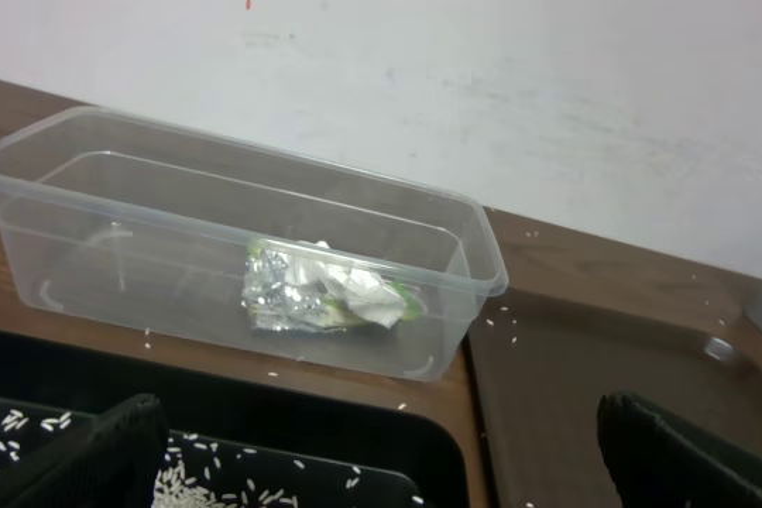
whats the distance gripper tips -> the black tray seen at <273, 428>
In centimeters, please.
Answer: 17.7
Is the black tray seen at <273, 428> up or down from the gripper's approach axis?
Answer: down
